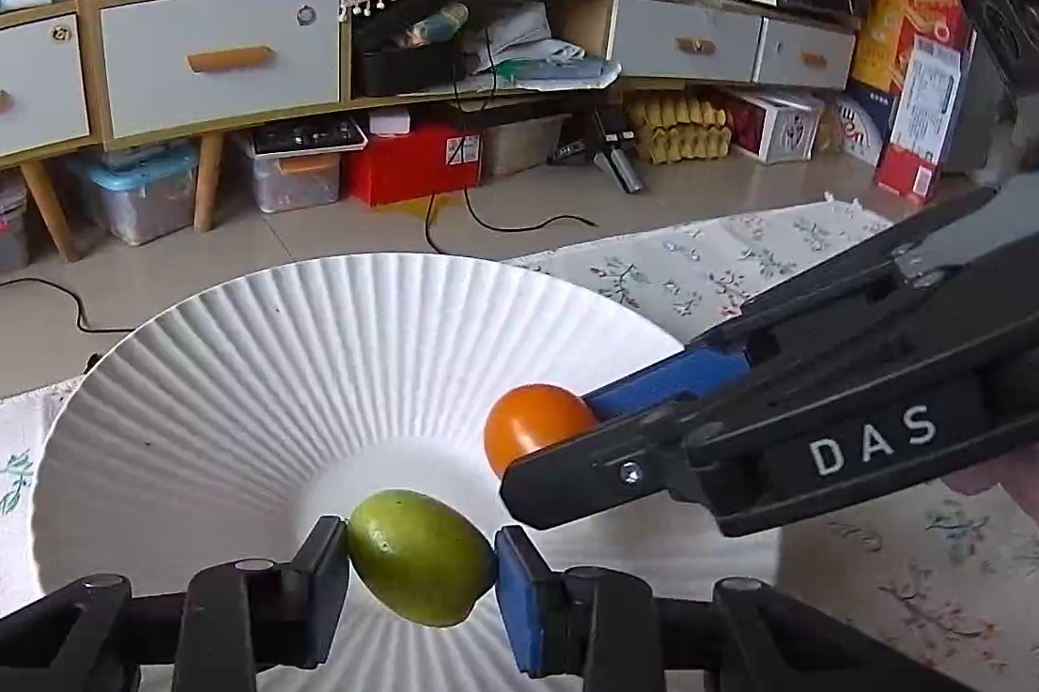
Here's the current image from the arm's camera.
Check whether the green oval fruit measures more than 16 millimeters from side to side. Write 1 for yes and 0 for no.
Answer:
1
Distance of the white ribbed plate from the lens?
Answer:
238 millimeters
